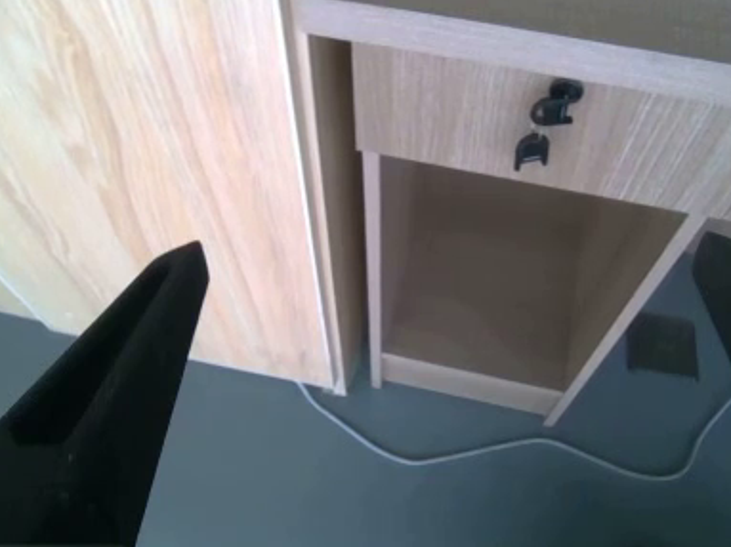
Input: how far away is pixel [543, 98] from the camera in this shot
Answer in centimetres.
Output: 40.4
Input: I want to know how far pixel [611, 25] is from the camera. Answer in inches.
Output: 13.9
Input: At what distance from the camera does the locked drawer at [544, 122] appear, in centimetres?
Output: 39.2
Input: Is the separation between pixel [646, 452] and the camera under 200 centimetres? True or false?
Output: true
